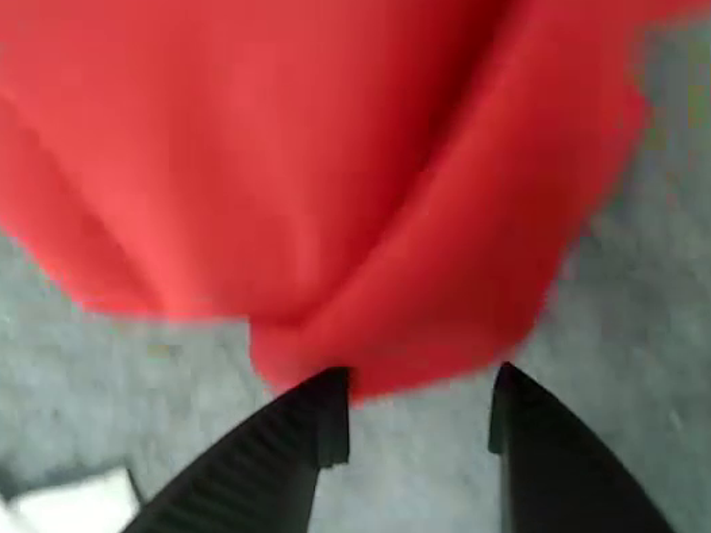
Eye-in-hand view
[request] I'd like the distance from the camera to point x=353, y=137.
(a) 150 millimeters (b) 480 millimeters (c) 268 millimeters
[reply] a
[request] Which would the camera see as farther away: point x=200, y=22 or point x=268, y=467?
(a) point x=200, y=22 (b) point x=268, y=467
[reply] a
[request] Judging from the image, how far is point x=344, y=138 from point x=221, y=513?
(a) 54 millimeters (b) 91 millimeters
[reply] b
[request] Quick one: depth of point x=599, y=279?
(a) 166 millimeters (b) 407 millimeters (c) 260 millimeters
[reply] a
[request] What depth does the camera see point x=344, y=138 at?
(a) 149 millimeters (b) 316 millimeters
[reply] a
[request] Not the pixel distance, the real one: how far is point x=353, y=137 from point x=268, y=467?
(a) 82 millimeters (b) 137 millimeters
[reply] a
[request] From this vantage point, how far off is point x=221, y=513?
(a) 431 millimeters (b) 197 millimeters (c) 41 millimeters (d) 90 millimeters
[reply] d
